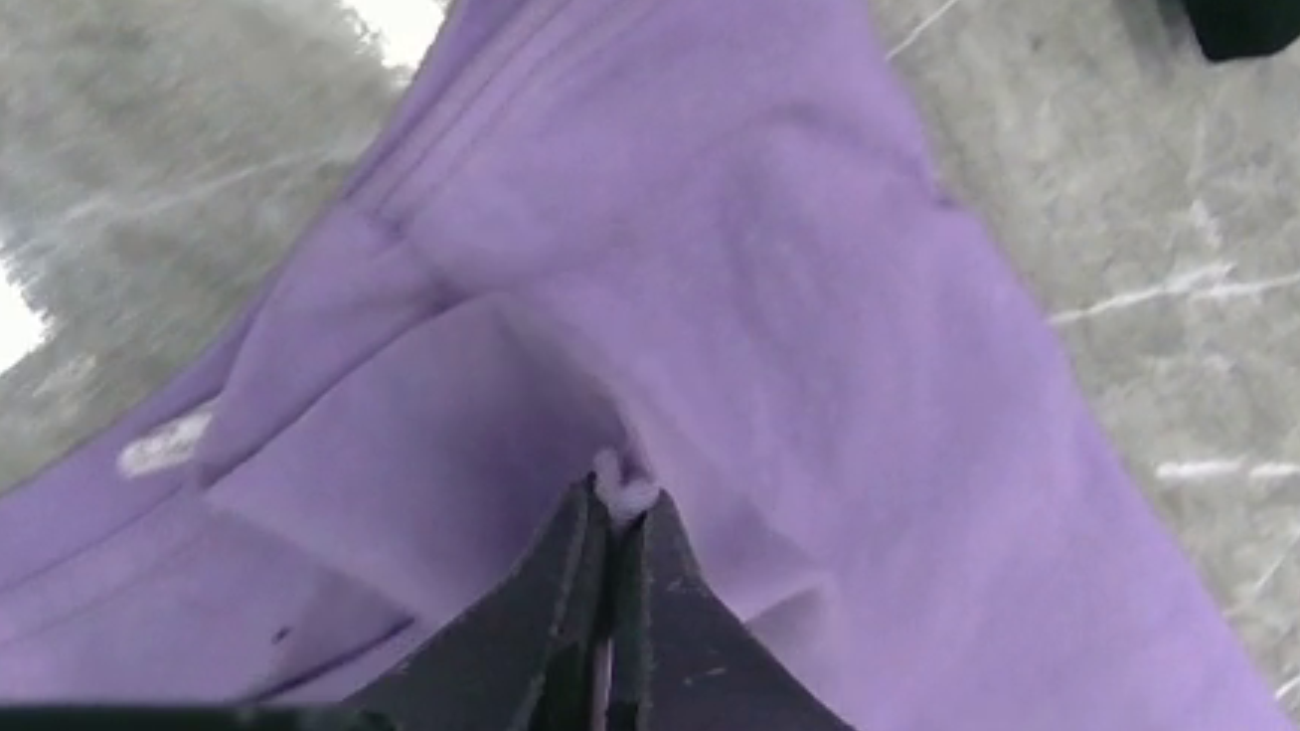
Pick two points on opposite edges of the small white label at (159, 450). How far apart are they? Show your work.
Physical span ≈ 1.7 cm
Edge pixels: (119, 471), (207, 427)
Apparent span = √((207 - 119)² + (471 - 427)²) = 98 px
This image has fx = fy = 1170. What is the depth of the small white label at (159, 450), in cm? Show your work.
Depth = focal length · physical span / apparent span = 1170 · 1.7 / 98 = 20.3 cm
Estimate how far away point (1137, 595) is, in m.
0.277
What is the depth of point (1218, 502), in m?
0.282
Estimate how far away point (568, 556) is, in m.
0.115
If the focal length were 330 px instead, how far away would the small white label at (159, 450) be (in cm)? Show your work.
Depth = focal length · physical span / apparent span = 330 · 1.7 / 98 = 5.7 cm
